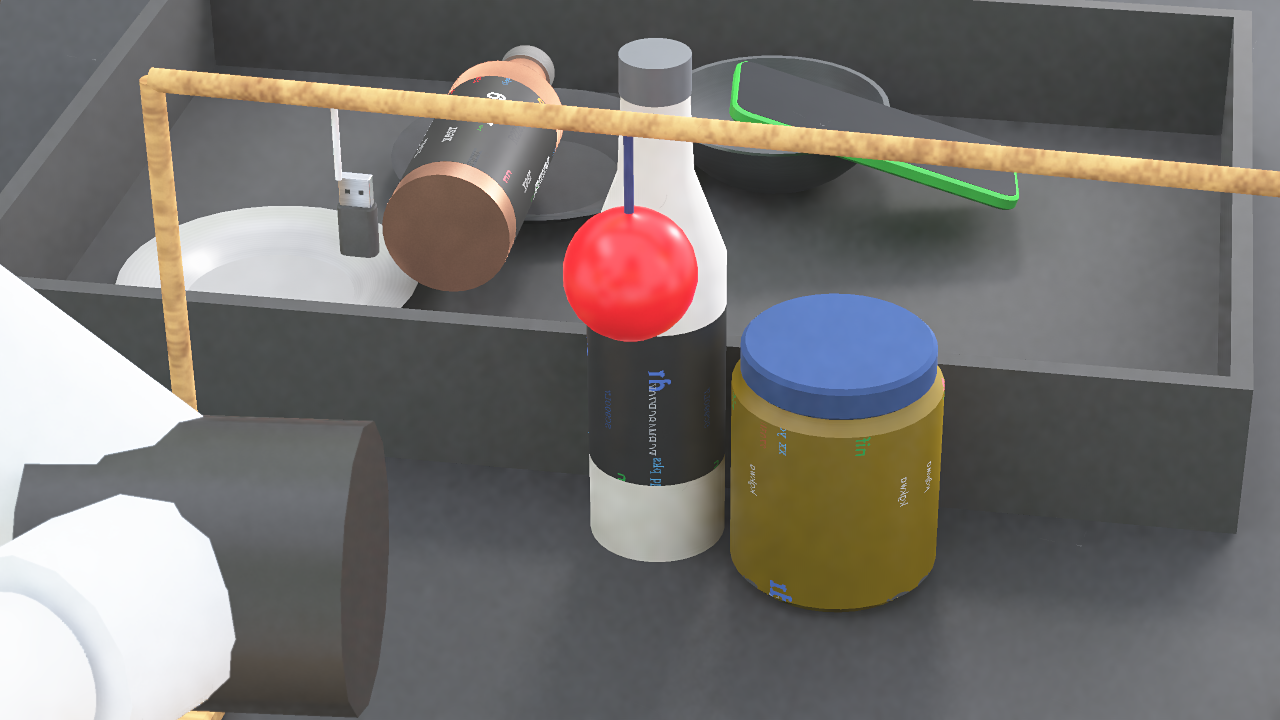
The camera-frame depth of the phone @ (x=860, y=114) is 5.0 ft.
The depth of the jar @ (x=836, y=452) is 4.0 ft.
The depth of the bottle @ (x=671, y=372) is 4.1 ft.
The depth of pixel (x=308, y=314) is 4.4 ft.
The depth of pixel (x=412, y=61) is 5.6 ft.
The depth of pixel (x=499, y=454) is 4.4 ft.
